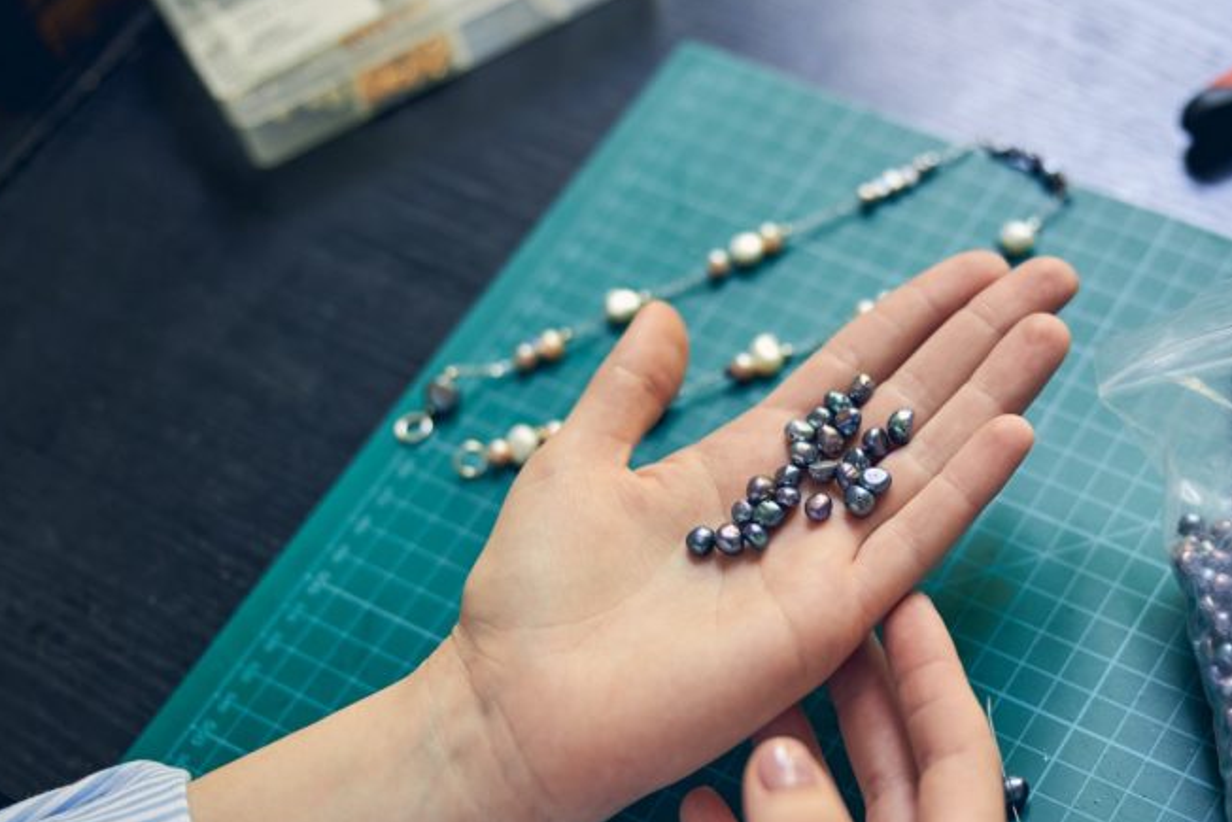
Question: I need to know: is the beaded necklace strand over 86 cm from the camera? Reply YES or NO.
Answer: NO.

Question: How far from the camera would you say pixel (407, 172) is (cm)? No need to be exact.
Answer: 57 cm.

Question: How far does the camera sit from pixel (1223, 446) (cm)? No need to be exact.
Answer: 47 cm.

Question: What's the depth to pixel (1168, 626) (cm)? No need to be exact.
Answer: 48 cm.

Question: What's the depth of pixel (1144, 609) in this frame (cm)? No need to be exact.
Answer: 48 cm.

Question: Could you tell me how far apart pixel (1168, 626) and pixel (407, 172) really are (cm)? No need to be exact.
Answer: 26 cm.

